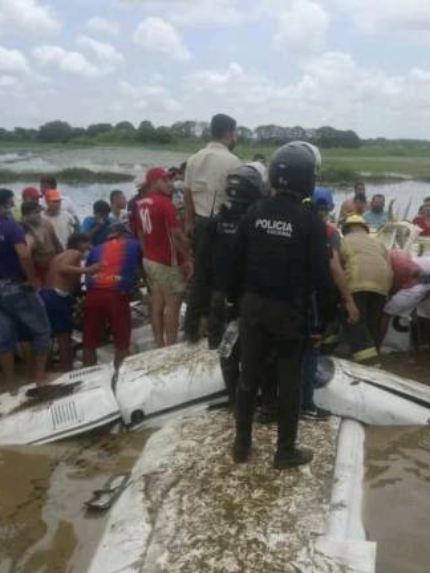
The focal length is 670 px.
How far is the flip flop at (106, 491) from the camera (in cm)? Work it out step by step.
Edges: (123, 472), (93, 512)
Real span ≈ 34.8 cm
Span in the image = √((123 − 93)² + (512 − 472)²) = 50 px
Distance = focal length × real span / span in the image = 670 × 34.8 / 50 = 466.3 cm
